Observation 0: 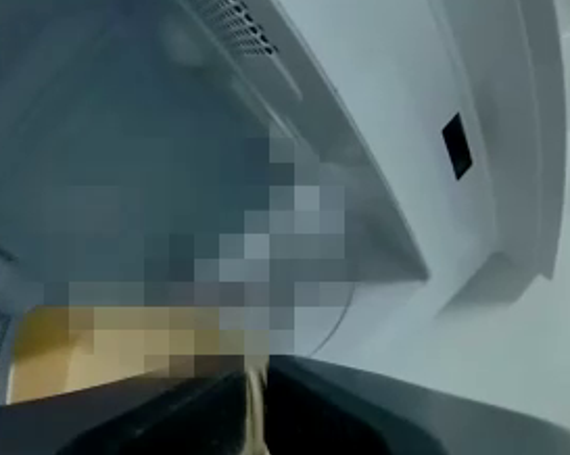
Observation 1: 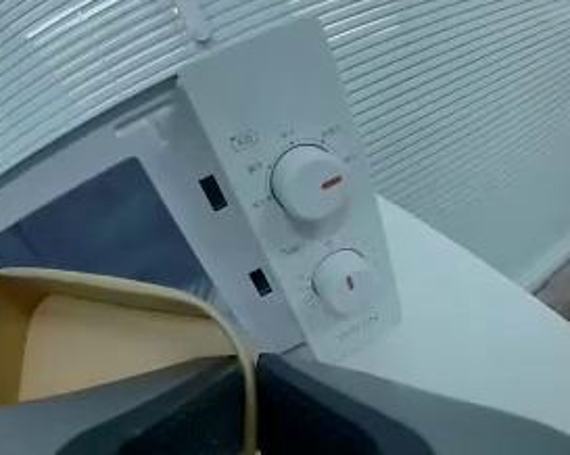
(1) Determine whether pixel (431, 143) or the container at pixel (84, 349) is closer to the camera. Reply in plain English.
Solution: Looks like the container at pixel (84, 349).
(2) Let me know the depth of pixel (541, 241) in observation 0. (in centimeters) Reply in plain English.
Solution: 11.6 cm or so.
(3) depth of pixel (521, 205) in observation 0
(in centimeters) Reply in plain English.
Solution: The depth is 11.2 cm.
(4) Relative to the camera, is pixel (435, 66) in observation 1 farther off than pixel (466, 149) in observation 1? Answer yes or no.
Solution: no
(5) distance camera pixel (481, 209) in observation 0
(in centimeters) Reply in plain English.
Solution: Approximately 12.6 cm.
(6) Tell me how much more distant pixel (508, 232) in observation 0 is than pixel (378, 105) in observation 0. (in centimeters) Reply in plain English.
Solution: Depth difference is 5.3 cm.
